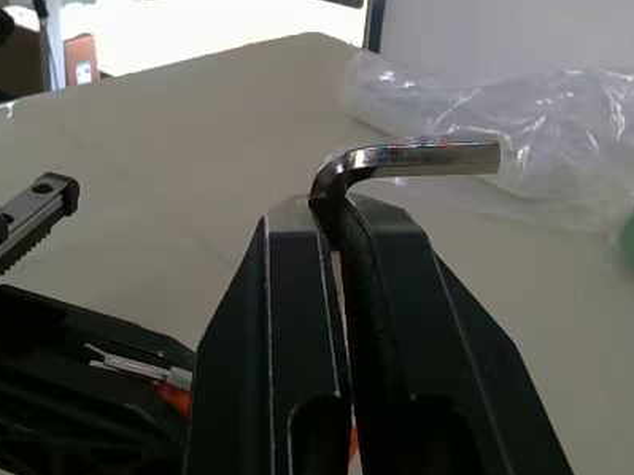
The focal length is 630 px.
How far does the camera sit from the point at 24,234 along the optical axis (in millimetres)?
142

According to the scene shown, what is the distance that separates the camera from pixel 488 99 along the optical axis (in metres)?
0.528

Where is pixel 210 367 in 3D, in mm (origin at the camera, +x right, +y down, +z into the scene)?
(-11, 13, 65)

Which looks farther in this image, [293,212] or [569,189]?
[569,189]

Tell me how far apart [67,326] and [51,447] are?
0.025m

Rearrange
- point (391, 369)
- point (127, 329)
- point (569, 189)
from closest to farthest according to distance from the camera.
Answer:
1. point (391, 369)
2. point (127, 329)
3. point (569, 189)

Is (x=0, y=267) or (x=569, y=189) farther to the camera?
(x=569, y=189)

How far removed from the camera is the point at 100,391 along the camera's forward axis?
0.115 metres

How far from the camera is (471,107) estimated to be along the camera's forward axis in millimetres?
526

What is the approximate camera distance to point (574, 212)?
1.573 feet

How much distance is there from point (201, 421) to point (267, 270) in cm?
1.9

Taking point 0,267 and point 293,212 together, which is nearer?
point 293,212

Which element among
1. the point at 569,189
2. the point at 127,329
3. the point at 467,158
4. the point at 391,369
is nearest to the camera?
the point at 391,369

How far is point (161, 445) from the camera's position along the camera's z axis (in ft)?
0.369

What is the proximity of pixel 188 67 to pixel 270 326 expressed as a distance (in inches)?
27.47

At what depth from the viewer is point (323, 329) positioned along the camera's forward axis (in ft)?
0.217

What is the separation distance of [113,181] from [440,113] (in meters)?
0.276

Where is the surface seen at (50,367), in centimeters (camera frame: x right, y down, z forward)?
(-5.2, 2.5, 11.8)

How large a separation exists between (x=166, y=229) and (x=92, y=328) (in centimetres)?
30.2

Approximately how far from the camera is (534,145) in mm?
499

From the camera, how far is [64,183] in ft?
0.532

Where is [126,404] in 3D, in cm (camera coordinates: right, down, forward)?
(-3.5, 3.0, 11.3)
